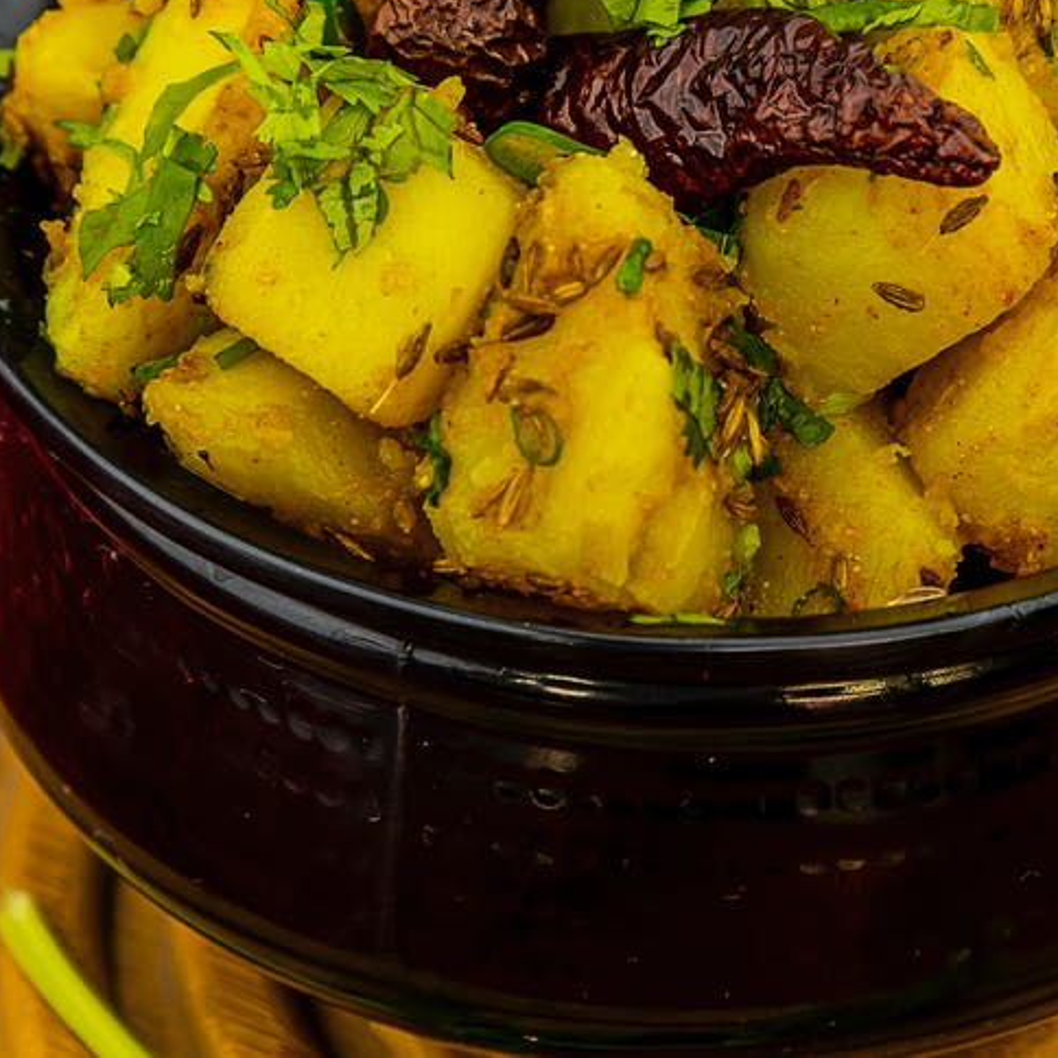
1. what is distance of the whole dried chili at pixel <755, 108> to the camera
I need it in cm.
33.0 cm
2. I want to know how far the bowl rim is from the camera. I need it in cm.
32.4 cm
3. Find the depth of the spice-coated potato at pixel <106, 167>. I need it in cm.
35.0 cm
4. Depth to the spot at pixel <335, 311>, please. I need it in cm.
32.8 cm
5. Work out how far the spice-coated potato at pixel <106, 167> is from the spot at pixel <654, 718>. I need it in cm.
6.9 cm
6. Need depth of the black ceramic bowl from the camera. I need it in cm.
34.2 cm
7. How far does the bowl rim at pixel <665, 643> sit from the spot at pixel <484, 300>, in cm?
3.3 cm
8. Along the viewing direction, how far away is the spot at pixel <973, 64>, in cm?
33.5 cm
